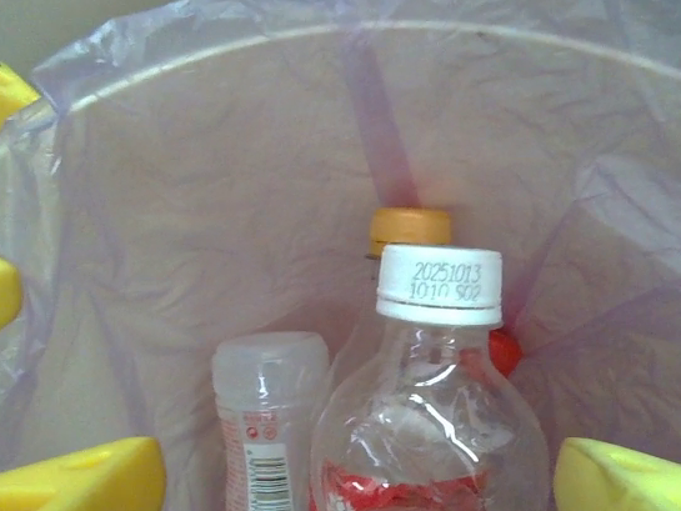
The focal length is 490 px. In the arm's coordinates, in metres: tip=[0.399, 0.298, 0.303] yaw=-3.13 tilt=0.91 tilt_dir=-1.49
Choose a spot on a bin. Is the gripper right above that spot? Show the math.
Bin: at (331, 38)
Where the gripper would land: (379, 483)
Error right in the image ≈ -0.007 m
Error up in the image ≈ 0.108 m
Image right, in the arm's axes = (cos(yaw), sin(yaw)) = (cos(-3.13), sin(-3.13)) = (-1.000, -0.012)
Image up, in the arm's axes = (-sin(yaw), cos(yaw)) = (0.012, -1.000)
Move = error right · image right + error up · image up = -0.007 · (-1.000, -0.012) + 0.108 · (0.012, -1.000) = (0.008, -0.108) m
Goal = tip + move = (0.399, 0.298) + (0.008, -0.108) = (0.407, 0.190) m
Length of the move = √(0.008² + (-0.108)²) = 0.108 m
Lined up (within 0.02 m)? 0.108 ≥ 0.02, so no
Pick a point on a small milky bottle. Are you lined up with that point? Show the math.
Small milky bottle: at (269, 450)
Where the gripper would land: (379, 483)
Error right in the image ≈ -0.053 m
Error up in the image ≈ 0.017 m
Image right, in the arm's axes = (cos(yaw), sin(yaw)) = (cos(-3.13), sin(-3.13)) = (-1.000, -0.012)
Image up, in the arm's axes = (-sin(yaw), cos(yaw)) = (0.012, -1.000)
Move = error right · image right + error up · image up = -0.053 · (-1.000, -0.012) + 0.017 · (0.012, -1.000) = (0.053, -0.016) m
Goal = tip + move = (0.399, 0.298) + (0.053, -0.016) = (0.452, 0.282) m
Length of the move = √(0.053² + (-0.016)²) = 0.055 m
Lined up (within 0.02 m)? 0.055 ≥ 0.02, so no
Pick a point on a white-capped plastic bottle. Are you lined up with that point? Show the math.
White-capped plastic bottle: at (425, 412)
Where the gripper would land: (379, 483)
Error right in the image ≈ 0.015 m
Error up in the image ≈ 0.019 m
Image right, in the arm's axes = (cos(yaw), sin(yaw)) = (cos(-3.13), sin(-3.13)) = (-1.000, -0.012)
Image up, in the arm's axes = (-sin(yaw), cos(yaw)) = (0.012, -1.000)
Move = error right · image right + error up · image up = 0.015 · (-1.000, -0.012) + 0.019 · (0.012, -1.000) = (-0.015, -0.019) m
Goal = tip + move = (0.399, 0.298) + (-0.015, -0.019) = (0.384, 0.279) m
Length of the move = √((-0.015)² + (-0.019)²) = 0.024 m
Lined up (within 0.02 m)? 0.024 ≥ 0.02, so no
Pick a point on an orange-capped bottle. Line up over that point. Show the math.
Orange-capped bottle: at (409, 225)
Where the gripper would land: (379, 483)
Error right in the image ≈ 0.013 m
Error up in the image ≈ 0.084 m
Image right, in the arm's axes = (cos(yaw), sin(yaw)) = (cos(-3.13), sin(-3.13)) = (-1.000, -0.012)
Image up, in the arm's axes = (-sin(yaw), cos(yaw)) = (0.012, -1.000)
Move = error right · image right + error up · image up = 0.013 · (-1.000, -0.012) + 0.084 · (0.012, -1.000) = (-0.012, -0.084) m
Goal = tip + move = (0.399, 0.298) + (-0.012, -0.084) = (0.387, 0.214) m
Length of the move = √((-0.012)² + (-0.084)²) = 0.085 m
Lined up before moving (within 0.02 m)? 0.085 ≥ 0.02, so no
